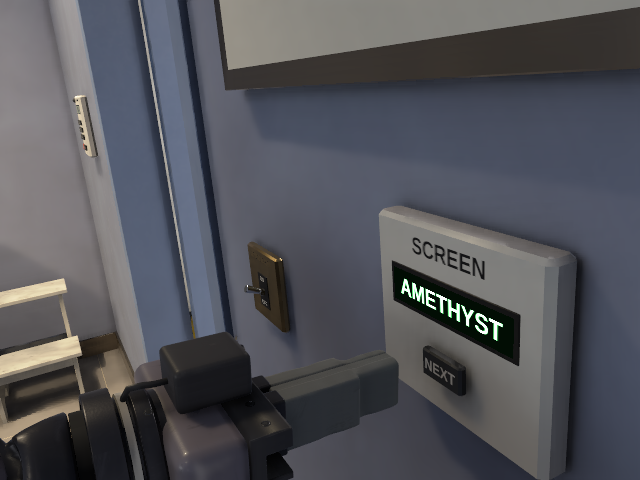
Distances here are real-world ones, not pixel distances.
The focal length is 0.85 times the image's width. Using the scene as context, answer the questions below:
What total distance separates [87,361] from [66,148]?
1.133 m

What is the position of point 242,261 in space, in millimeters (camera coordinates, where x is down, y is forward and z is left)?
(28, 708, 101)

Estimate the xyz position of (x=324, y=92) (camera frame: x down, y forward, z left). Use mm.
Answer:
(-115, 427, -4)

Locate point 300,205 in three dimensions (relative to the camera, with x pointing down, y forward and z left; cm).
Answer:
(-3.2, 51.1, 1.8)

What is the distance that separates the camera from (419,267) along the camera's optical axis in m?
0.328

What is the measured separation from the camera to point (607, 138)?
0.741 ft

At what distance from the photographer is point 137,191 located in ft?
5.608

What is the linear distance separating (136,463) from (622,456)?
0.217 meters

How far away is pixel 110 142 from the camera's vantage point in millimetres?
1641

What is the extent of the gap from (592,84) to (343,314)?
298mm

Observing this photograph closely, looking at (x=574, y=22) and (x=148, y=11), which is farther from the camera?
(x=148, y=11)

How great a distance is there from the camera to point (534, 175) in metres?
0.263

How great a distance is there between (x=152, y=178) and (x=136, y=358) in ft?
3.171

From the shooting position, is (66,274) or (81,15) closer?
(81,15)

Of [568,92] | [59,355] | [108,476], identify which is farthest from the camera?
[59,355]

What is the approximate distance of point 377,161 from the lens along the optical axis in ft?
1.249

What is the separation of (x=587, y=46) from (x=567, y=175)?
6.2 centimetres

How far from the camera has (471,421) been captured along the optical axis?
1.031ft

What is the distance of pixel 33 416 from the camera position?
247.2 centimetres

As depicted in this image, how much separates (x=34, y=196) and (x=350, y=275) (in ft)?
8.822

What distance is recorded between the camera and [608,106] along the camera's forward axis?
0.730ft

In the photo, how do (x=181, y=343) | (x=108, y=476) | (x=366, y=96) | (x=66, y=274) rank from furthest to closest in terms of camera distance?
1. (x=66, y=274)
2. (x=366, y=96)
3. (x=181, y=343)
4. (x=108, y=476)

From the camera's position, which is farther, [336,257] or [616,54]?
[336,257]
